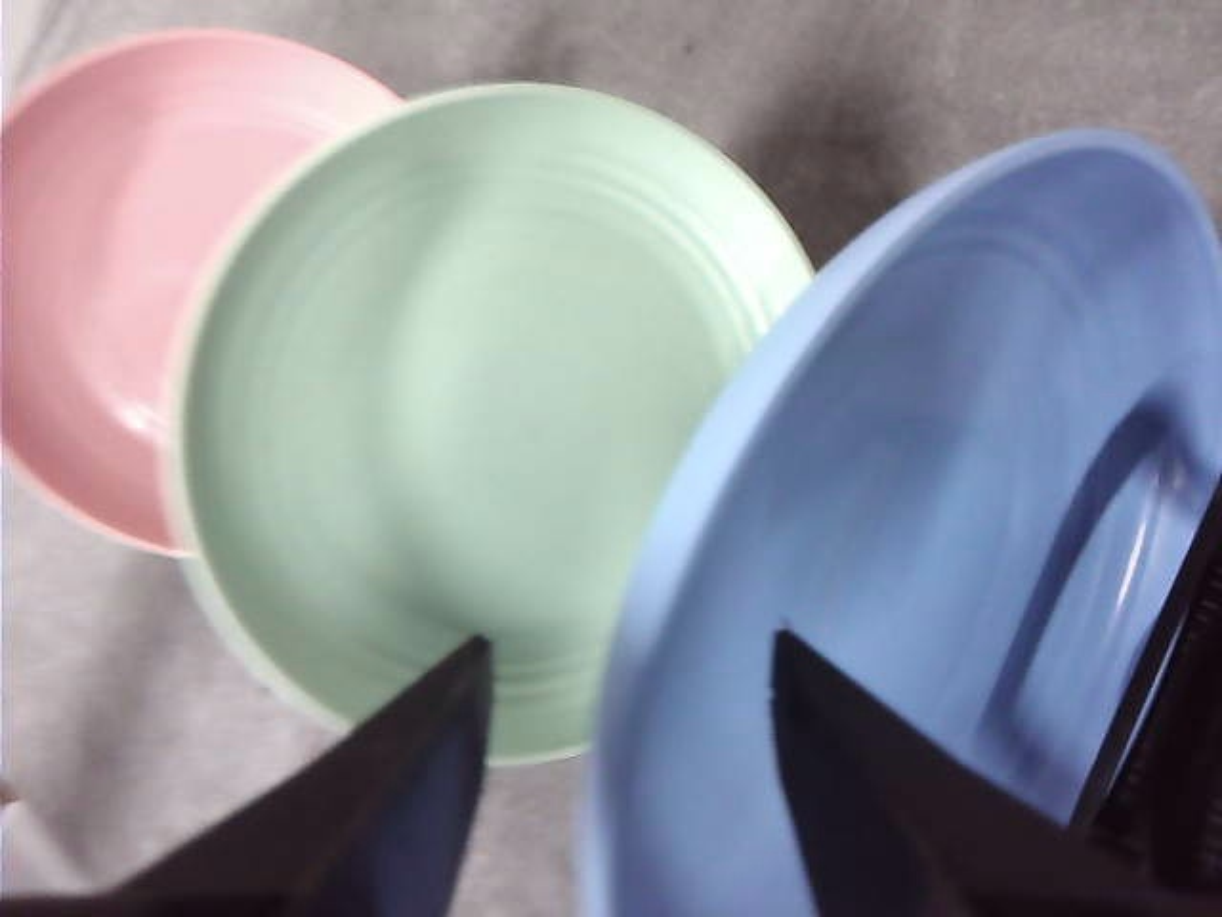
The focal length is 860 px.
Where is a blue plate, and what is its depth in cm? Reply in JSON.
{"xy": [951, 476], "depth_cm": 18.8}
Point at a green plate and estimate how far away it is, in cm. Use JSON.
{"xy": [468, 335], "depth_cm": 26.6}
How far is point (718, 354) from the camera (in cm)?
28.6
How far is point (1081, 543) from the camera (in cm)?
22.7
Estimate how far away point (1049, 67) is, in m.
0.286
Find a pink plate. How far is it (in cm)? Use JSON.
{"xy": [142, 148], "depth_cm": 31.7}
